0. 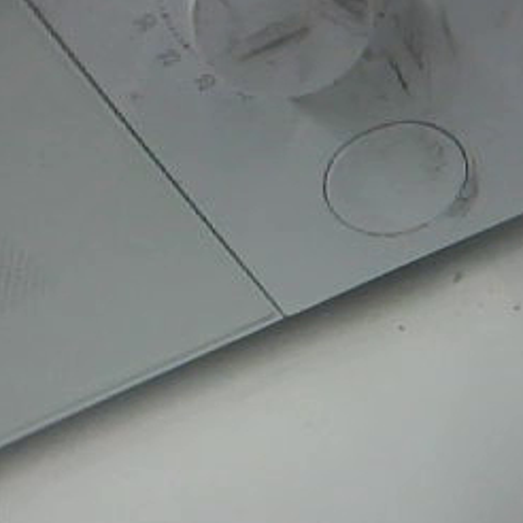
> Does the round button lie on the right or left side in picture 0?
right
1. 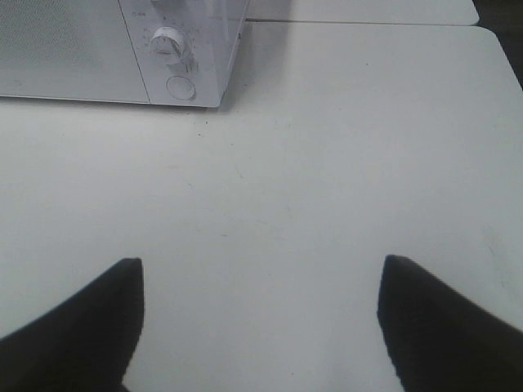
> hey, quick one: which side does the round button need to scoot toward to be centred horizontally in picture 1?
right
